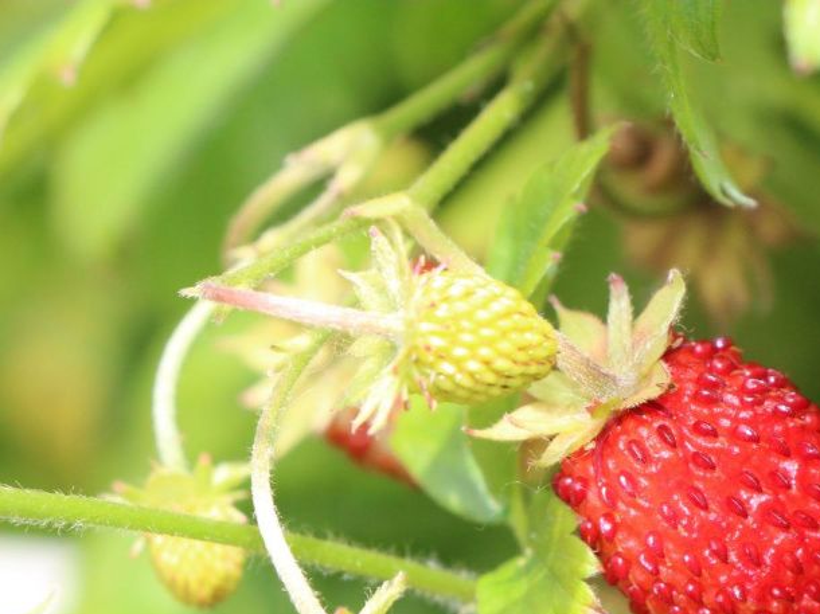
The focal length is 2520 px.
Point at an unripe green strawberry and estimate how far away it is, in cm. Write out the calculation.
Position in the image: (420, 329)
Edges: (186, 292), (557, 348)
Size in pixels = √((557 - 186)² + (348 - 292)²) = 375 px
True size ≈ 1.5 cm
Distance = focal length × true size / size in pixels = 2520 × 1.5 / 375 = 10.1 cm
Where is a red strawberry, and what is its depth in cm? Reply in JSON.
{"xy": [731, 507], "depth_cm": 10.6}
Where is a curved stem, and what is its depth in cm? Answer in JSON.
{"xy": [268, 495], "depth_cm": 10.3}
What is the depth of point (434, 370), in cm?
9.9
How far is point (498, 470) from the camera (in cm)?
11.4
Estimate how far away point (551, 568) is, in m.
0.107
